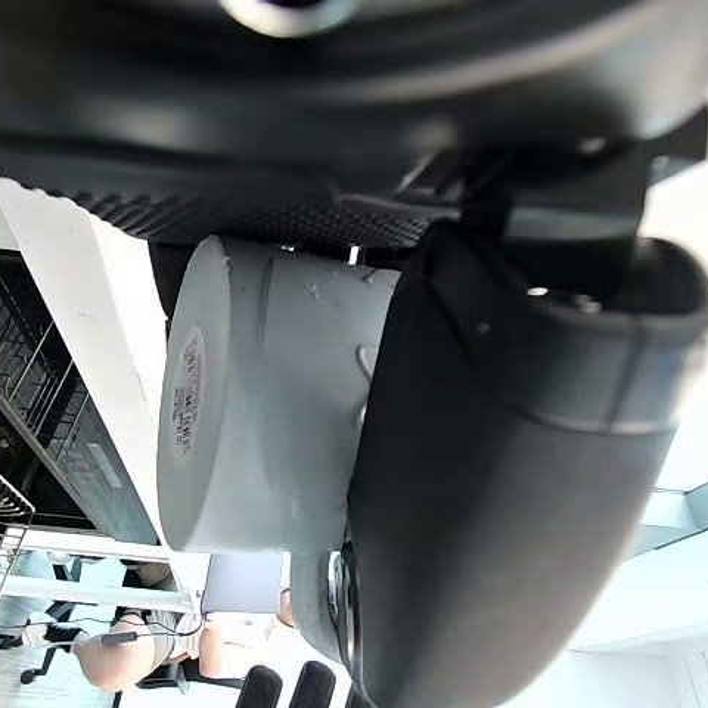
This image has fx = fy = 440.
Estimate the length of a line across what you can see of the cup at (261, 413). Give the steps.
Real span ≈ 5.6 cm
Endpoints: (234, 551), (294, 253)
Apparent span = √((294 - 234)² + (551 - 253)²) = 304 px
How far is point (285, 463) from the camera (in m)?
0.074
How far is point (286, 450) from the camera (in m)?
0.074
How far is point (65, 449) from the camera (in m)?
0.482
